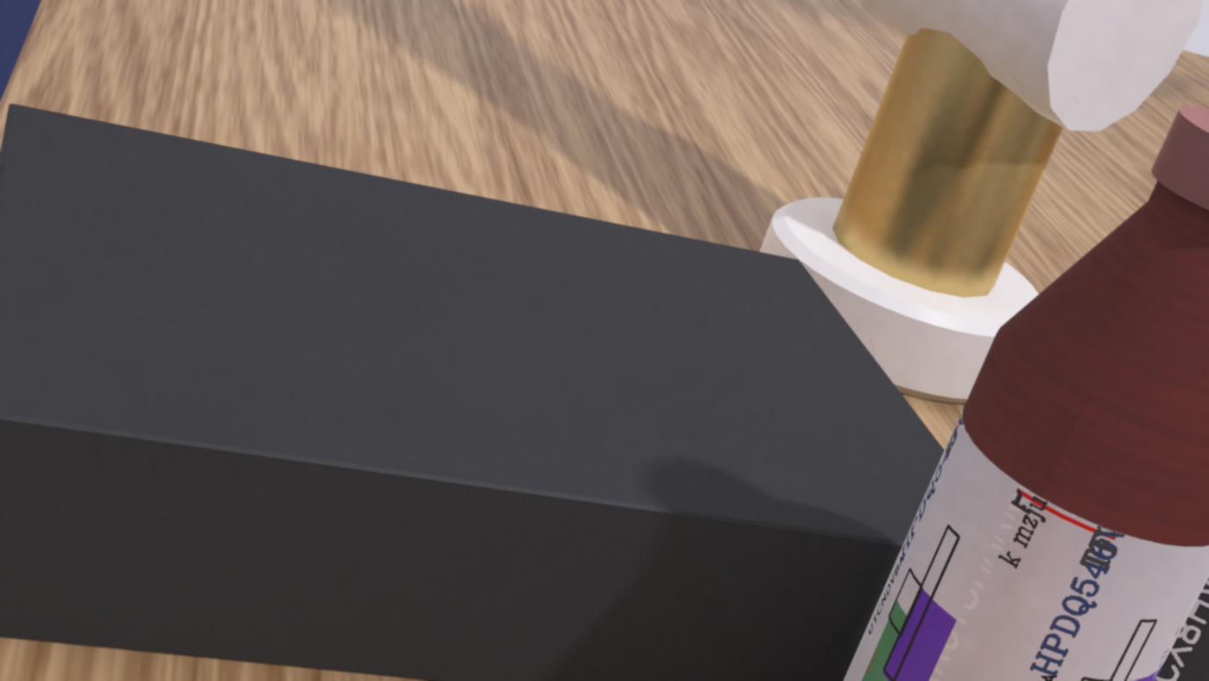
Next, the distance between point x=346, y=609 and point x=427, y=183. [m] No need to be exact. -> Measured point to point, point x=346, y=609 and point x=427, y=183 are 0.33 metres apart.
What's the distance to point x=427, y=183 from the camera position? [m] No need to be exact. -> Point x=427, y=183 lies at roughly 0.72 metres from the camera.
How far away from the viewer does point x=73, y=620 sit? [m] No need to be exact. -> In this image, the depth of point x=73, y=620 is roughly 0.40 metres.
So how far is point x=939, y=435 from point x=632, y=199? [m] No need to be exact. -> Measured in 3D, the distance from point x=939, y=435 to point x=632, y=199 is 0.19 metres.
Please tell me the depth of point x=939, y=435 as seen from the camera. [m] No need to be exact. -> Along the camera's viewing axis, point x=939, y=435 is 0.66 metres out.
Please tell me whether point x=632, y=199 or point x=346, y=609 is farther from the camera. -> Between point x=632, y=199 and point x=346, y=609, the object deeper in the scene is point x=632, y=199.
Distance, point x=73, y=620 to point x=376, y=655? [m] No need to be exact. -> The vector from point x=73, y=620 to point x=376, y=655 has a length of 0.07 metres.
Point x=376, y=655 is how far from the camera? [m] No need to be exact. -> Point x=376, y=655 has a depth from the camera of 0.42 metres.
